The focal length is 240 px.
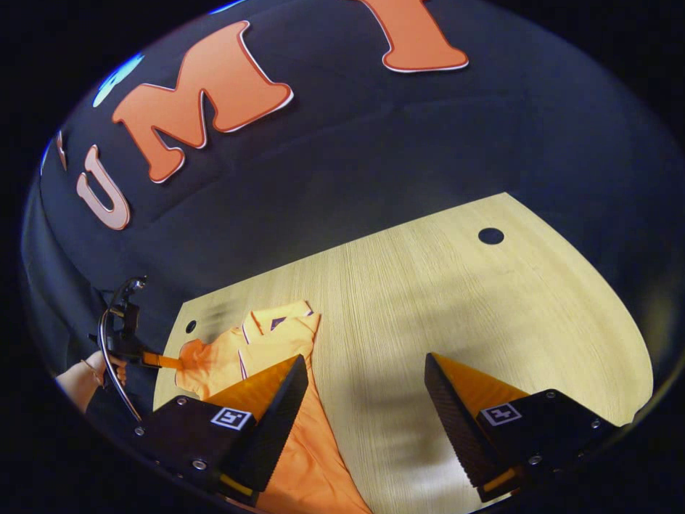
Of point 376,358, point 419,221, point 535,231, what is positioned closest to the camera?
point 376,358

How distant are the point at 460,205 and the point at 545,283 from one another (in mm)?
307

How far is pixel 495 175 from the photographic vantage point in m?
0.42

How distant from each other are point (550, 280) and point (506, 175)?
0.31m

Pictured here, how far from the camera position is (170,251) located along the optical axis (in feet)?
1.77

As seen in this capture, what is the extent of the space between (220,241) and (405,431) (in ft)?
1.92

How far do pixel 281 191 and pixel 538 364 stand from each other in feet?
1.81

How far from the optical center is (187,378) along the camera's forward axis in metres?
0.40

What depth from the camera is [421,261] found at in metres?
0.44

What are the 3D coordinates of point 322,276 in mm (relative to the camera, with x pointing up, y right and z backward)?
(-49, -46, -525)

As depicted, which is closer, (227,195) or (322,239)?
(227,195)

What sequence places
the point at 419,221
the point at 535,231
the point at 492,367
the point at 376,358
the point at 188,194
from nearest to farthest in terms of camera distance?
the point at 492,367 → the point at 376,358 → the point at 535,231 → the point at 188,194 → the point at 419,221

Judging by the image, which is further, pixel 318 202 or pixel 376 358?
pixel 318 202

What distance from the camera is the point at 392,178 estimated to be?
17.27 inches

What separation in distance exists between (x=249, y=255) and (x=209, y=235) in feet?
0.41

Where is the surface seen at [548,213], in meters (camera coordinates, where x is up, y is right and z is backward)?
(0.151, 0.585, -0.459)

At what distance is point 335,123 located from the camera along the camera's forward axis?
0.34 metres

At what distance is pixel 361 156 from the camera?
15.55 inches

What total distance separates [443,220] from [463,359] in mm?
363

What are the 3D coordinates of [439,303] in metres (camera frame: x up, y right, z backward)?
(-0.086, 0.156, -0.347)

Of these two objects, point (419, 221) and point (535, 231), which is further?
point (419, 221)

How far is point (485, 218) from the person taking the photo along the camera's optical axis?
1.472 ft

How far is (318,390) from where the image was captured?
30.2 cm
